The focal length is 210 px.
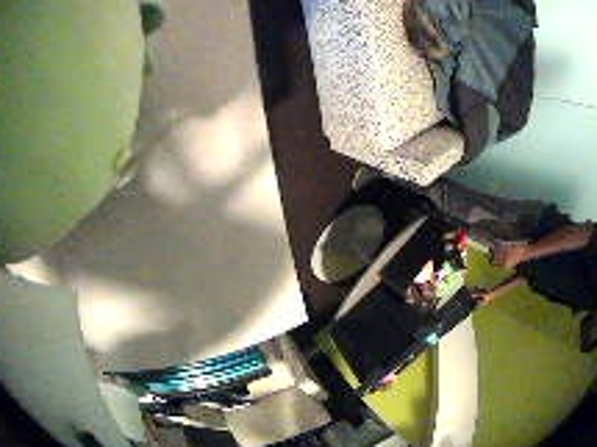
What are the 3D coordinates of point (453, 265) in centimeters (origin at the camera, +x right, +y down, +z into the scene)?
(60.4, 21.1, 73.5)

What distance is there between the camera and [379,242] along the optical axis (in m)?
1.657

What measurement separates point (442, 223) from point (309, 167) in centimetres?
68.7

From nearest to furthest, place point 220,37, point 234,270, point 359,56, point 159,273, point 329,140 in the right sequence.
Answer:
1. point 220,37
2. point 159,273
3. point 234,270
4. point 359,56
5. point 329,140

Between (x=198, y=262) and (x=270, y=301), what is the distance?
3.19 inches

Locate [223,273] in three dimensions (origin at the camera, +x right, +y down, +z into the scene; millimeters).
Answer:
(-55, 40, 156)

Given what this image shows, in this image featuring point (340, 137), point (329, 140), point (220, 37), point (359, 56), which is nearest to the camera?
point (220, 37)

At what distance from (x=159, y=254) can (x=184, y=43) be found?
0.129 metres

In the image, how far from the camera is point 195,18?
0.063 m

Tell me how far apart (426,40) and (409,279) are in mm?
847

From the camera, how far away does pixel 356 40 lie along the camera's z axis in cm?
42.8

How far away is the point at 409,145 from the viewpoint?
0.630m

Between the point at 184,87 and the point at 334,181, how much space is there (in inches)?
44.29

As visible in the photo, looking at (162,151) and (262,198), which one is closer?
(162,151)

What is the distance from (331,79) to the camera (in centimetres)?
64.2

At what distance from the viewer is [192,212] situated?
4.81 inches

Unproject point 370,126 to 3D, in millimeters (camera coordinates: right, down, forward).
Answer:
(240, -301, 599)

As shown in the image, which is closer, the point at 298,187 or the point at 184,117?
the point at 184,117

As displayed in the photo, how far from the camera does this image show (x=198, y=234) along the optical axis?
0.132 metres

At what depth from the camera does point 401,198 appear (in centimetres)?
157.3

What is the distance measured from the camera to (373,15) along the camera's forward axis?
350 mm

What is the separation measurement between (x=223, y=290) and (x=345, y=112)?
0.725 m

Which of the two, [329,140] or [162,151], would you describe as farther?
[329,140]
